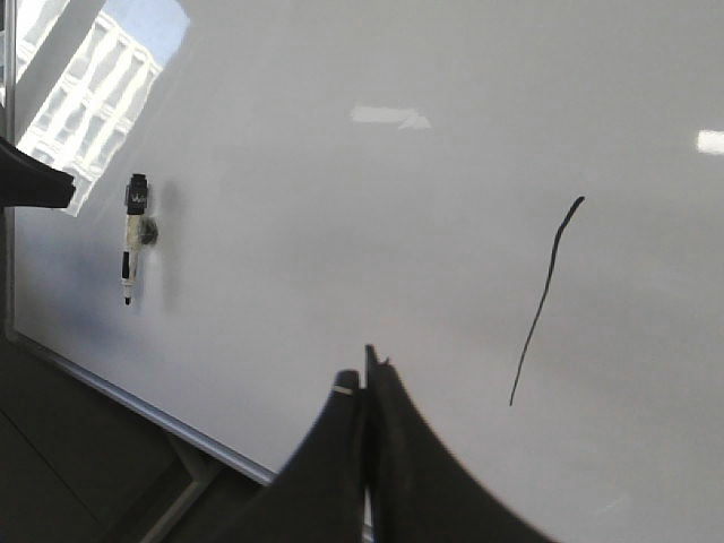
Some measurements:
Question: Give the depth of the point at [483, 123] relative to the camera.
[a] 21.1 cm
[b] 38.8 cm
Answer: b

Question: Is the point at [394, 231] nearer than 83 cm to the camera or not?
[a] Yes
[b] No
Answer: a

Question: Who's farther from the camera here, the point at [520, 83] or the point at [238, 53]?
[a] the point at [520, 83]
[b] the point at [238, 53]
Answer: b

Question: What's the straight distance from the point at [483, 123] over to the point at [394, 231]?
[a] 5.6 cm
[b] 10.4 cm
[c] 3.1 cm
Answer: b

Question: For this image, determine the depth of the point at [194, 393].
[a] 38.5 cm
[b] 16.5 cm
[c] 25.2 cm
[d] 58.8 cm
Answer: d

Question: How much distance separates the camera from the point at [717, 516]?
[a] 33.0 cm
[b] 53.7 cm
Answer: a

